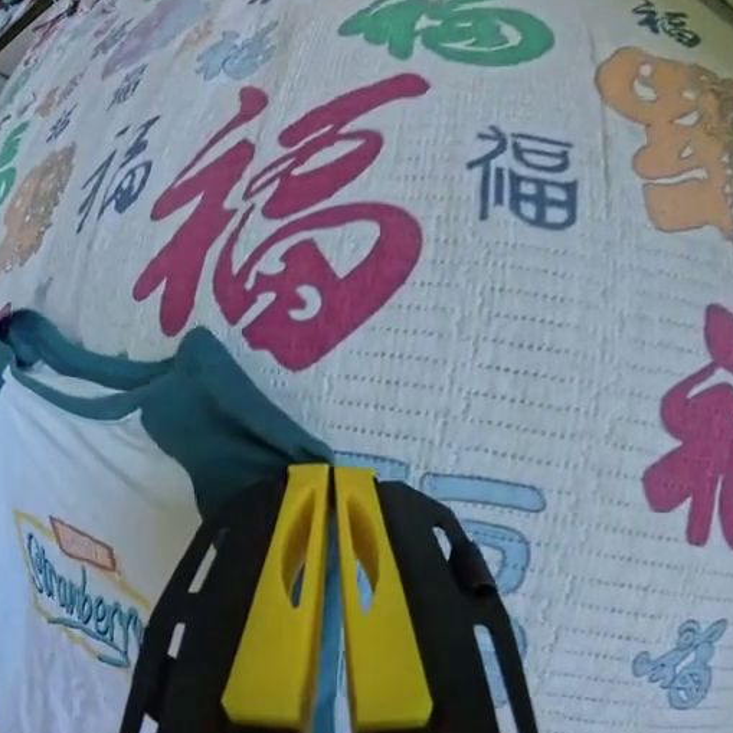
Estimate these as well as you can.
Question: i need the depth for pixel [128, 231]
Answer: Roughly 0.255 m

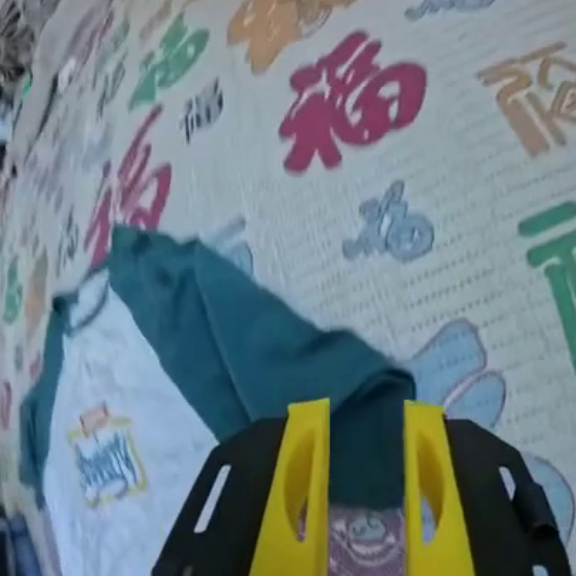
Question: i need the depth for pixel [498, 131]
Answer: Roughly 0.193 m

